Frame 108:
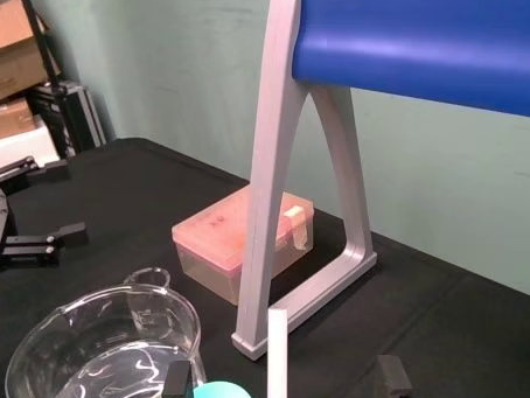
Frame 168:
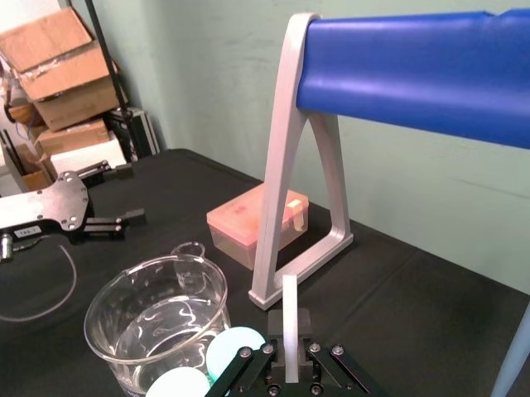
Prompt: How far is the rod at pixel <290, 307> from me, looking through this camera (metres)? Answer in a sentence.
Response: The rod at pixel <290, 307> is at a depth of 0.157 m.

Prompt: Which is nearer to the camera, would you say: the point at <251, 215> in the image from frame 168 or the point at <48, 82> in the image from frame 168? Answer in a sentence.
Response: Between the point at <251, 215> in the image from frame 168 and the point at <48, 82> in the image from frame 168, the one closer to the camera is the point at <251, 215> in the image from frame 168.

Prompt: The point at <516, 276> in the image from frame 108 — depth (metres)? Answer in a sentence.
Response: The point at <516, 276> in the image from frame 108 lies at roughly 0.699 m from the camera.

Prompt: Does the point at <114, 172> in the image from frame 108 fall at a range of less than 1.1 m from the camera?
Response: Yes

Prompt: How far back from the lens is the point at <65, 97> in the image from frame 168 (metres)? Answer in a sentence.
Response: Measured from the camera, the point at <65, 97> in the image from frame 168 is 1.509 m away.

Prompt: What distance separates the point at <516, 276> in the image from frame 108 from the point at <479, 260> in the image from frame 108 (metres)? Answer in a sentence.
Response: The distance of the point at <516, 276> in the image from frame 108 from the point at <479, 260> in the image from frame 108 is about 0.059 m.

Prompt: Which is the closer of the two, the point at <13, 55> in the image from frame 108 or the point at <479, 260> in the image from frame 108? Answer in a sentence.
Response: Of the two, the point at <13, 55> in the image from frame 108 and the point at <479, 260> in the image from frame 108, the one nearest the camera is the point at <479, 260> in the image from frame 108.

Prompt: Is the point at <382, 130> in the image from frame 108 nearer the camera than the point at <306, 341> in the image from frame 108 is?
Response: No

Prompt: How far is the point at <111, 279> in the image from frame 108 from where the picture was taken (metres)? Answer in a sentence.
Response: The distance between the camera and the point at <111, 279> in the image from frame 108 comes out to 0.467 m.

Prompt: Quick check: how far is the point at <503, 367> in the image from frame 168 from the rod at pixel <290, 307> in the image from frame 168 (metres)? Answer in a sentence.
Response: The distance of the point at <503, 367> in the image from frame 168 from the rod at pixel <290, 307> in the image from frame 168 is about 0.136 m.

